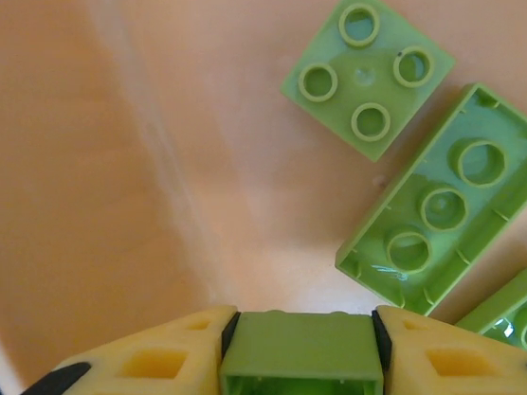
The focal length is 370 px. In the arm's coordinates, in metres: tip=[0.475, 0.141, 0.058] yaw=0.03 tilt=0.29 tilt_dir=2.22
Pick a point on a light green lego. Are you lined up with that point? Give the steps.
Light green lego: pixel (300, 350)
Spot straight below the gripper: (307, 322)
Offset right in the picture ~ 0.001 m
Offset up in the picture ~ 0.005 m (measured parallel to the ground, though from here the point appears below the landing spot)
Picture right, in the arm's axes = (cos(yaw), sin(yaw)) = (cos(0.03), sin(0.03)) = (1.000, 0.030)
Picture up, in the arm's axes = (-sin(yaw), cos(yaw)) = (-0.030, 1.000)
Move = offset right * picture right + offset up * picture up = 0.001 * (1.000, 0.030) + 0.005 * (-0.030, 1.000) = (0.001, 0.005) m
New position = tip + move = (0.475, 0.141) + (0.001, 0.005) = (0.476, 0.146) m
Length of the move = sqrt(0.001**2 + 0.005**2) = 0.005 m
Lined up (within 0.02 m)? 0.005 < 0.02, so yes
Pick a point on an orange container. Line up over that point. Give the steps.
Orange container: pixel (142, 149)
Spot straight below the gripper: (307, 322)
Offset right in the picture ~ -0.057 m
Offset up in the picture ~ 0.041 m
Picture right, in the arm's axes = (cos(yaw), sin(yaw)) = (cos(0.03), sin(0.03)) = (1.000, 0.030)
Picture up, in the arm's axes = (-sin(yaw), cos(yaw)) = (-0.030, 1.000)
Move = offset right * picture right + offset up * picture up = -0.057 * (1.000, 0.030) + 0.041 * (-0.030, 1.000) = (-0.058, 0.039) m
New position = tip + move = (0.475, 0.141) + (-0.058, 0.039) = (0.417, 0.180) m
Length of the move = sqrt((-0.058)**2 + 0.039**2) = 0.070 m
Lined up before moving (within 0.02 m)? 0.070 >= 0.02, so no
